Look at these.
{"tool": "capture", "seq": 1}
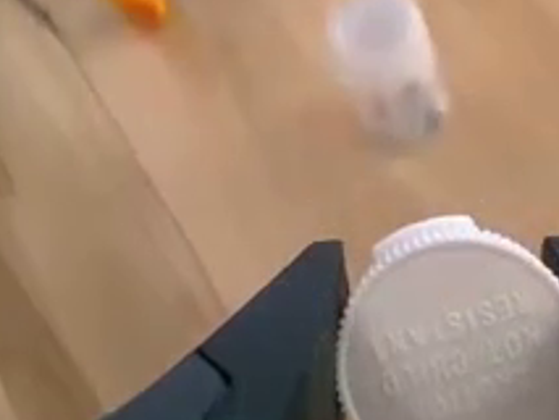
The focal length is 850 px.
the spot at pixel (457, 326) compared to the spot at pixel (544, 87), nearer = The spot at pixel (457, 326)
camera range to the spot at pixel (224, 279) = 32 centimeters
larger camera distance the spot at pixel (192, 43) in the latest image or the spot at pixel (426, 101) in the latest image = The spot at pixel (192, 43) in the latest image
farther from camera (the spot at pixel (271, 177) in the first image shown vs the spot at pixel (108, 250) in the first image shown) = The spot at pixel (108, 250) in the first image shown
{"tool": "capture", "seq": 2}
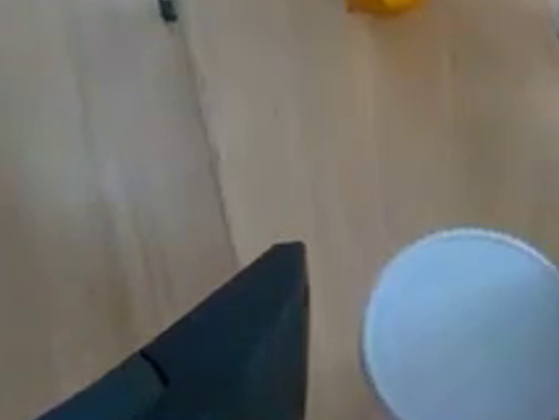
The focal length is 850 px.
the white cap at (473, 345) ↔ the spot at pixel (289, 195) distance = 8 centimeters
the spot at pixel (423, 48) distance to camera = 18 centimeters
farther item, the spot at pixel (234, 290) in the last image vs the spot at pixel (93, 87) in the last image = The spot at pixel (93, 87) in the last image
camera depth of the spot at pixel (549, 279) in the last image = 10 centimeters
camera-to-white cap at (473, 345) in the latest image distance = 9 centimeters
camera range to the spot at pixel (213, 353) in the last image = 8 centimeters
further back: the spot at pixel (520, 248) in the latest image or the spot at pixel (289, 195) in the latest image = The spot at pixel (289, 195) in the latest image
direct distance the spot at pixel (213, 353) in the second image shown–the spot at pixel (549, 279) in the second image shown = 4 centimeters
